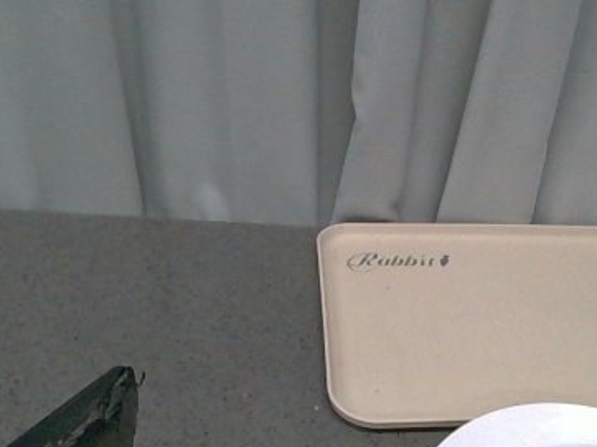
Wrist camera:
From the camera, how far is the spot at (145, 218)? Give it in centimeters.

70.4 centimeters

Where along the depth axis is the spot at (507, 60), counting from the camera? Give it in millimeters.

580 millimeters

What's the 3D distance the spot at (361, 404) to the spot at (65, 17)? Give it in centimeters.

42.4 centimeters

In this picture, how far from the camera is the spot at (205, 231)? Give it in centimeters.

68.3 centimeters

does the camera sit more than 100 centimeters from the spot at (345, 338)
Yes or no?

no

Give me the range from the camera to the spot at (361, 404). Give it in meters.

0.466 meters

